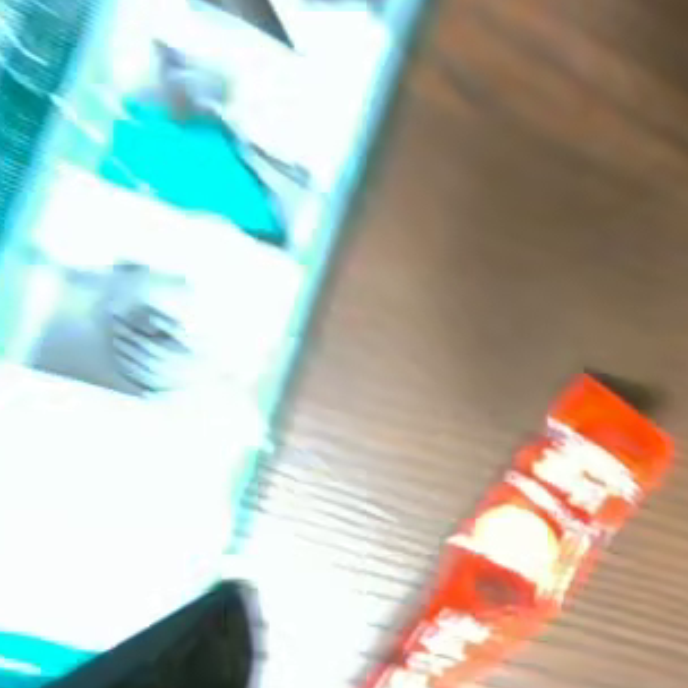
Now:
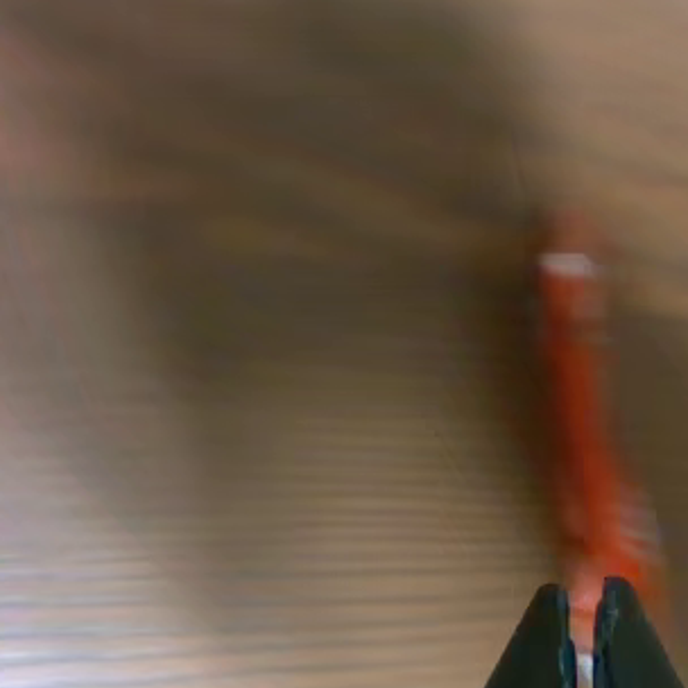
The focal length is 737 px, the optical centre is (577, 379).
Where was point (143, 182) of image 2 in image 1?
[641, 158]
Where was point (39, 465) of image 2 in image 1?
[545, 346]
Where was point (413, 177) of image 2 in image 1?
out of view
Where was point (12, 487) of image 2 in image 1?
[528, 358]
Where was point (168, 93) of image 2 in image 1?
[668, 92]
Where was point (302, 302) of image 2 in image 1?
out of view
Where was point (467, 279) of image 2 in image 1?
out of view
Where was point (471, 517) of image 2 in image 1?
out of view
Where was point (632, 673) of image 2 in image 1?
on the gripper
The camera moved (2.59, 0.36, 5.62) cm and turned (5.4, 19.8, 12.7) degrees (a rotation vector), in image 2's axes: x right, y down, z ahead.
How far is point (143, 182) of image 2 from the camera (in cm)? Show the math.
Match in image 1: (641, 158)
Lens distortion: small
Without the rotation = (641, 158) rotated by (-5.4, -19.8, -12.7) degrees = (341, 245)
Disparity in x = 341 - 143 = 198 px
Pixels from centre = 341 - 577 = -236 px
Depth = (focal length * move right - pixels from centre * move ahead) / disparity = (737 * 2.59 - (-236) * 5.62) / 198 = (1908.83 - (-1326.32)) / 198 = 3235.15 / 198 = 16.3 cm
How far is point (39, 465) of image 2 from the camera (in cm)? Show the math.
Match in image 1: (545, 346)
Lens distortion: too large to triangulate
Depth: about 14.6 cm
